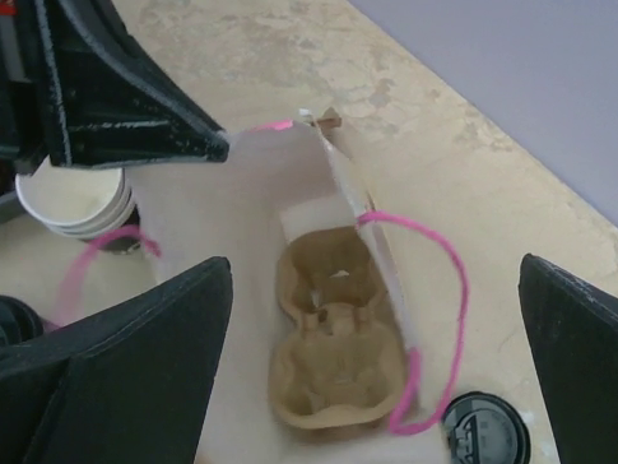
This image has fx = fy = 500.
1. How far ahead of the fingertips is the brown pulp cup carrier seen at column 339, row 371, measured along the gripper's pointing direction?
Only counting the approach direction, the brown pulp cup carrier seen at column 339, row 371 is forward of the fingertip plane by 8.3 cm.
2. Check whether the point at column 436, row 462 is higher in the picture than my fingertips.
No.
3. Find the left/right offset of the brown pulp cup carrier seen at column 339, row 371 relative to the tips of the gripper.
The left-right offset of the brown pulp cup carrier seen at column 339, row 371 with respect to the end effector is 3.3 cm to the left.
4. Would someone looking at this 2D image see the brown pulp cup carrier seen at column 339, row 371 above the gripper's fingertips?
No.
